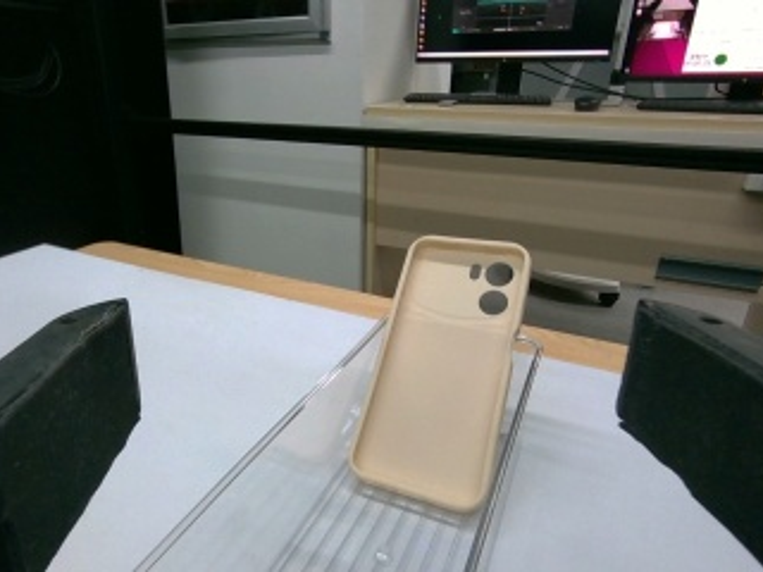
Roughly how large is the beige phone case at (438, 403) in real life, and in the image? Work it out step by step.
True size ≈ 16.7 cm
Opposite edges: (412, 496), (485, 241)
Size in the image = √((485 − 412)² + (496 − 241)²) = 265 px
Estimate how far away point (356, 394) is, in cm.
38.7
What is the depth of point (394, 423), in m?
0.31
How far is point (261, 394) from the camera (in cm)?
38.7
